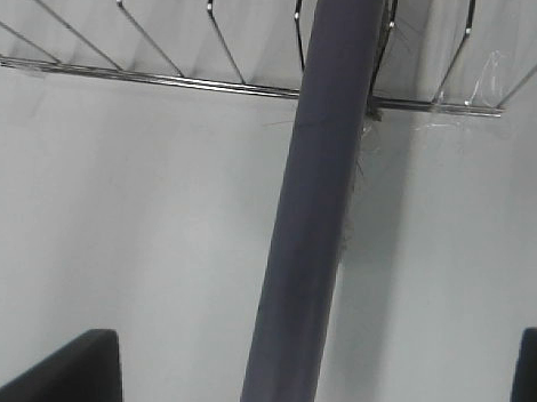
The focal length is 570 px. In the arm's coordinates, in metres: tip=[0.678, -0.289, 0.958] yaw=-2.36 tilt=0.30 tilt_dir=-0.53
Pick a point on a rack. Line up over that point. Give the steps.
Rack: pixel (49, 63)
Spot straight below the gripper: (338, 246)
Gap right in the image ≈ -0.176 m
Gap up in the image ≈ 0.108 m
Image right, in the arm's axes = (cos(yaw), sin(yaw)) = (cos(-2.36), sin(-2.36)) = (-0.710, -0.704)
Image up, in the arm's axes = (-sin(yaw), cos(yaw)) = (0.704, -0.710)
Move = gap right × image right + gap up × image up = -0.176 × (-0.710, -0.704) + 0.108 × (0.704, -0.710) = (0.201, 0.047) m
Goal = tip + move = (0.678, -0.289) + (0.201, 0.047) = (0.879, -0.242) m
Distance to move = √(0.201² + 0.047²) = 0.206 m
Already lined up (within 0.02 m)? 0.206 ≥ 0.02, so no
